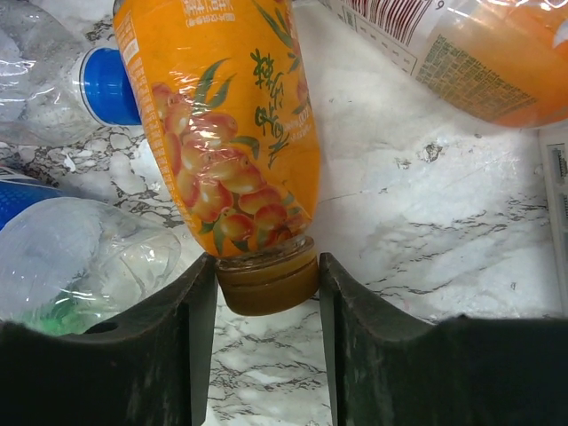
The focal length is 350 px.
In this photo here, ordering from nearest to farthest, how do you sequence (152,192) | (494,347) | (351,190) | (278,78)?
1. (494,347)
2. (278,78)
3. (351,190)
4. (152,192)

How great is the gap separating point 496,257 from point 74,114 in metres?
0.184

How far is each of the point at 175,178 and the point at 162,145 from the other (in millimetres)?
11

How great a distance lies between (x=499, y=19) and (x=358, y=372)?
0.085 metres

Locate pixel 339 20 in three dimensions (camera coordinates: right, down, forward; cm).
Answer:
(2.2, -8.1, 14.4)

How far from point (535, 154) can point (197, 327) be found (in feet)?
0.455

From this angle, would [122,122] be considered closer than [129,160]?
Yes

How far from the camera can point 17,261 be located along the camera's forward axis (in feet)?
0.442

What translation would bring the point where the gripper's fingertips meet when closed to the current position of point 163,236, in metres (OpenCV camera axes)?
(-0.054, -0.009, 0.020)

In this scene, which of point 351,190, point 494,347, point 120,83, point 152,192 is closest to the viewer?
point 494,347

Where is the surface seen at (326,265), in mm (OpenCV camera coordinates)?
(15, 19, 130)

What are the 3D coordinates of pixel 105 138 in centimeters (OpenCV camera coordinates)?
(-9.4, -4.0, 17.9)

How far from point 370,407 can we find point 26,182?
17.8 cm

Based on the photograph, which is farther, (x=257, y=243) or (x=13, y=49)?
(x=13, y=49)

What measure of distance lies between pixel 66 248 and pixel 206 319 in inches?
2.75

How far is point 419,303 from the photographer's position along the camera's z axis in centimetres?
15.2

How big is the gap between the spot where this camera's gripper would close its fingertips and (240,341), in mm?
56

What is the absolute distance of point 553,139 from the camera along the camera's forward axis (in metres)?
0.123

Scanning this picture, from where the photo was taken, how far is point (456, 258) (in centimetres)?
14.6

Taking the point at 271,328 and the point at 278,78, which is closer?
the point at 278,78

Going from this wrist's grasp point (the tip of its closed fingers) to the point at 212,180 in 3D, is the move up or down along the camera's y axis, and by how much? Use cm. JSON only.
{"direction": "up", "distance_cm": 3.0}

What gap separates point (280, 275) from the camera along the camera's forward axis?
12.3 centimetres

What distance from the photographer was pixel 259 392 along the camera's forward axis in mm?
179

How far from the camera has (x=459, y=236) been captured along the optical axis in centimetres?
14.4

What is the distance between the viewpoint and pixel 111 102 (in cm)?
13.5

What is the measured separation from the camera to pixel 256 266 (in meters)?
0.121

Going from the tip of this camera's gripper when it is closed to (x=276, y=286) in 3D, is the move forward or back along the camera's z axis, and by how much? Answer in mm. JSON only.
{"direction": "back", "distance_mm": 26}
